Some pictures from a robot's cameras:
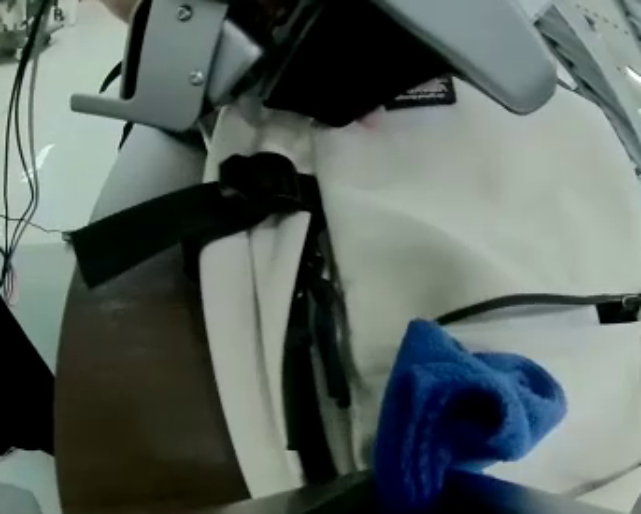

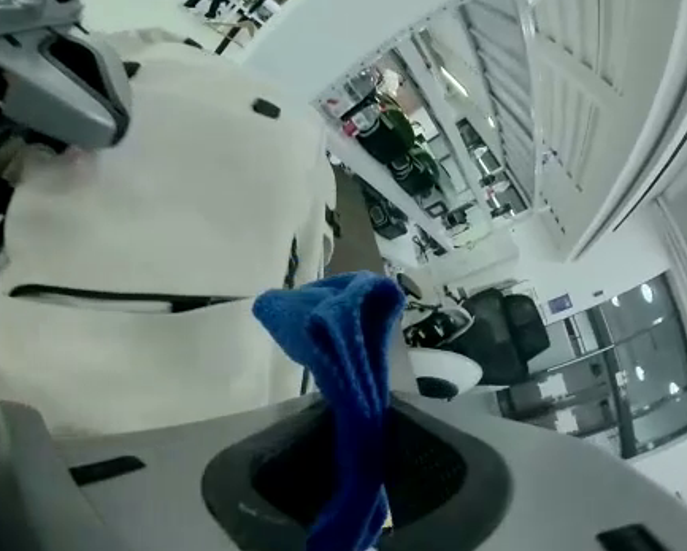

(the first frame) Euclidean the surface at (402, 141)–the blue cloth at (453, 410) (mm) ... 131
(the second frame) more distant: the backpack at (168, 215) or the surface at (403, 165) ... surface at (403, 165)
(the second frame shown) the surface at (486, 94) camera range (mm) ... 1226
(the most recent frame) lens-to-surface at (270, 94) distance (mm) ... 237
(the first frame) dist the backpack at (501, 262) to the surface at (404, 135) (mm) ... 83
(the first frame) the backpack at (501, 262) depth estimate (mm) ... 117
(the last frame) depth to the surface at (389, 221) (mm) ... 1757
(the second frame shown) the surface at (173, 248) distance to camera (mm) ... 159
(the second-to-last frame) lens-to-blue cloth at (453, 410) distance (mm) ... 69
